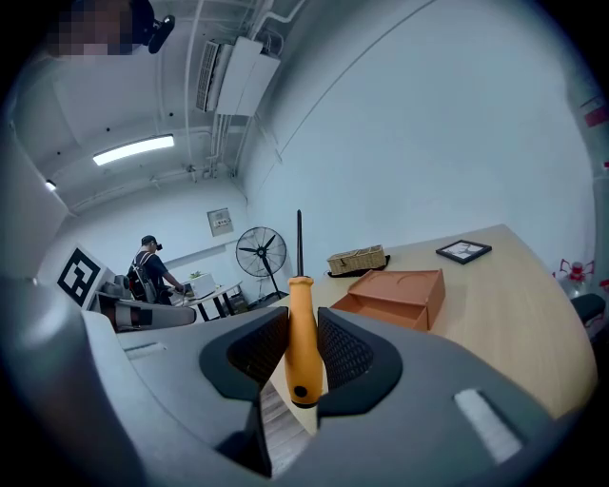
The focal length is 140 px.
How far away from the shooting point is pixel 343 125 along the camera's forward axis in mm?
911

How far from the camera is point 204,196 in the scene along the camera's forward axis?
2.703 m

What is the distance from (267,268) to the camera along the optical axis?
222.9cm

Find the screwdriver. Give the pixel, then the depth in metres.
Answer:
(302, 347), 0.096 metres

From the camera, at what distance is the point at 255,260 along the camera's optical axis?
221.3cm

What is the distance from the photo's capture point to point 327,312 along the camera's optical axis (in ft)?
0.314

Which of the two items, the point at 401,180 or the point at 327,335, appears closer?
the point at 327,335

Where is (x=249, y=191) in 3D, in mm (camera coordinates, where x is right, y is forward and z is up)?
(-1180, 2836, 1012)

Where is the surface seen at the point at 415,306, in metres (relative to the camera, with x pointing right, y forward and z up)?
(0.227, 0.239, -0.139)

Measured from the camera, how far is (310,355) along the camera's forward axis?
0.308 feet

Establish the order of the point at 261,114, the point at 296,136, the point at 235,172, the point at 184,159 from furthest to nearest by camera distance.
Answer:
the point at 235,172, the point at 184,159, the point at 261,114, the point at 296,136

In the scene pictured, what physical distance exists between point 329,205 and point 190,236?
9.333 ft

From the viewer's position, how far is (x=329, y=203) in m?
1.284

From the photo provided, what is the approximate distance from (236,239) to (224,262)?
0.568 meters

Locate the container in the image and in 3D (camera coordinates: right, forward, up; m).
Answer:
(395,298), at (0.208, 0.289, -0.137)

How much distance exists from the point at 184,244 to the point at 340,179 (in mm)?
3076

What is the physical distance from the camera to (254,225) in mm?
3133

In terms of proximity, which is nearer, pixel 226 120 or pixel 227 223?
pixel 226 120

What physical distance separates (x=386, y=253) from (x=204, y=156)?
339.0cm
